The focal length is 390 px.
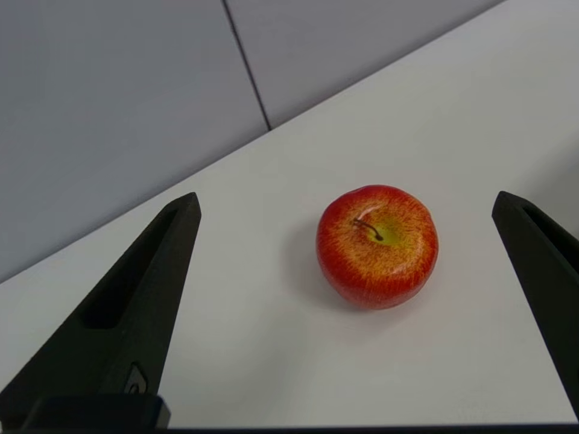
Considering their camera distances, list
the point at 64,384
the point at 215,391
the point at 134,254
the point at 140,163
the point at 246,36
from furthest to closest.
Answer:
the point at 140,163, the point at 246,36, the point at 215,391, the point at 134,254, the point at 64,384

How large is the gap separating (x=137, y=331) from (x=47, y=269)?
33.1 centimetres

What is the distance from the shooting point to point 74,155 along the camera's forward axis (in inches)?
12.48

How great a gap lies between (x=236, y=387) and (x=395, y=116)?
0.877ft

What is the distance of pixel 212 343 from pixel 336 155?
0.620 feet

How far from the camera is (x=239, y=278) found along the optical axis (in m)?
0.315

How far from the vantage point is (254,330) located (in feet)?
0.961

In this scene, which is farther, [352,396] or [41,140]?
[41,140]

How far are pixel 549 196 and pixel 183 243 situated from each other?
0.299 meters

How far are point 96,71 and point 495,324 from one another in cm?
32.9

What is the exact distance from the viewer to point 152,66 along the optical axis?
0.971 feet

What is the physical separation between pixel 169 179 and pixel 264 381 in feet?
0.678

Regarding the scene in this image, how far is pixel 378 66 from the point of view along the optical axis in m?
0.398

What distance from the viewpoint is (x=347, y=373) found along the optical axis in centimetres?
26.5

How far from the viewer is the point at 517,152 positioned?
1.035ft

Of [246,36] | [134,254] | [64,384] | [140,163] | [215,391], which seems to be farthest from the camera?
[140,163]

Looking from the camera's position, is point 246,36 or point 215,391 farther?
point 246,36

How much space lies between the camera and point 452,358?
0.835 feet

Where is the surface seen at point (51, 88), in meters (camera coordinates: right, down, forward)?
(-0.160, -0.087, 0.278)

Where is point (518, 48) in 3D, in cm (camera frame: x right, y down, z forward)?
(22.7, -16.7, 36.6)

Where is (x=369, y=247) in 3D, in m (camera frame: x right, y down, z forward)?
(0.050, 0.019, 0.239)

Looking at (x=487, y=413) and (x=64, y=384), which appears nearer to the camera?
(x=64, y=384)

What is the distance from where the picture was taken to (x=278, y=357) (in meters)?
0.280
